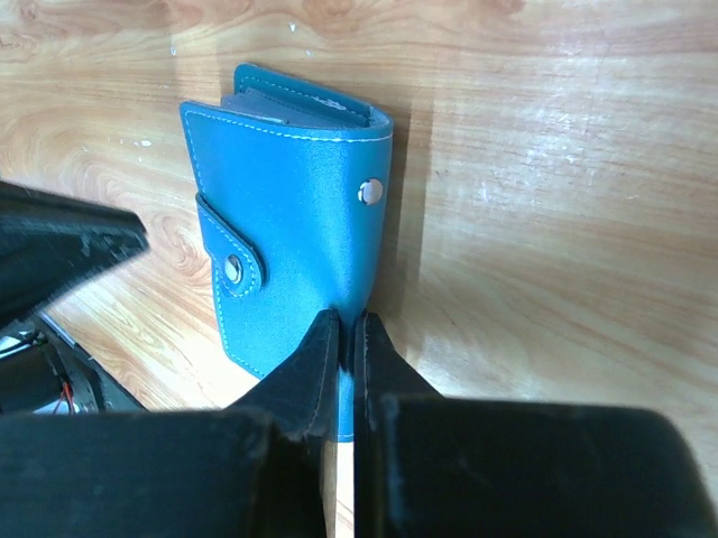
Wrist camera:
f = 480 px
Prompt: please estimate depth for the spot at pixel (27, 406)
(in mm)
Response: approximately 445 mm

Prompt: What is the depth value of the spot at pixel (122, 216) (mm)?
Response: approximately 167 mm

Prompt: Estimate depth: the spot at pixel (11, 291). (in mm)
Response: approximately 154 mm

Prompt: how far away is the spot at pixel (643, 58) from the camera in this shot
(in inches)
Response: approximately 3.4 in

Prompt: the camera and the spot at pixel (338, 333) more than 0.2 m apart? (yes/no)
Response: no

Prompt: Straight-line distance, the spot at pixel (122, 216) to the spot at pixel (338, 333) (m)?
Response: approximately 0.097 m

